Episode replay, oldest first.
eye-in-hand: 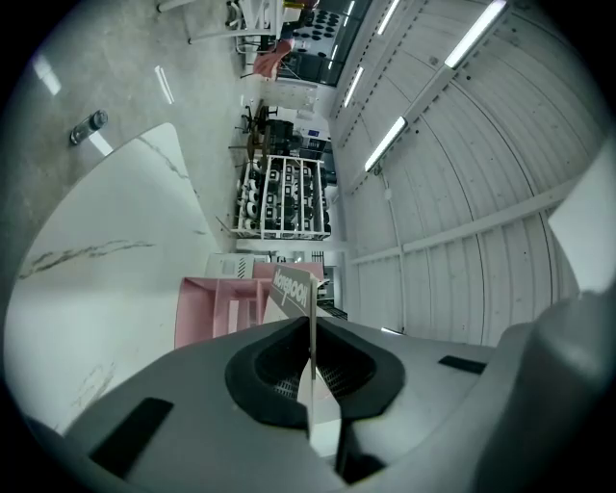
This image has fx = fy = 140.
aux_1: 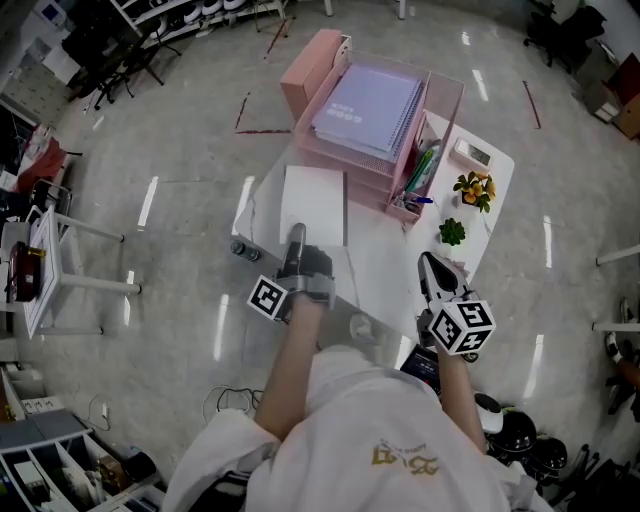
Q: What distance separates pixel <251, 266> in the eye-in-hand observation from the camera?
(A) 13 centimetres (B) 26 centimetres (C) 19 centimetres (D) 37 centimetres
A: D
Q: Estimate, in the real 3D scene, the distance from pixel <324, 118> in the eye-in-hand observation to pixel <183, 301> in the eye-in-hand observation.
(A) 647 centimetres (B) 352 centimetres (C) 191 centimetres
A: A
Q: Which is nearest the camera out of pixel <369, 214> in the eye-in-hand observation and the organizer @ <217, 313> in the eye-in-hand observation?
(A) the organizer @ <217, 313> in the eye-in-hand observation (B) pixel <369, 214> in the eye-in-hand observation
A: A
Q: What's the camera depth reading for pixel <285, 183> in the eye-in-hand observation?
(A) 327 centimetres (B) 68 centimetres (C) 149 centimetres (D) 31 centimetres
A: A
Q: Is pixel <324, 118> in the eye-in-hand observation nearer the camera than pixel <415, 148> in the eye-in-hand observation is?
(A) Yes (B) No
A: B
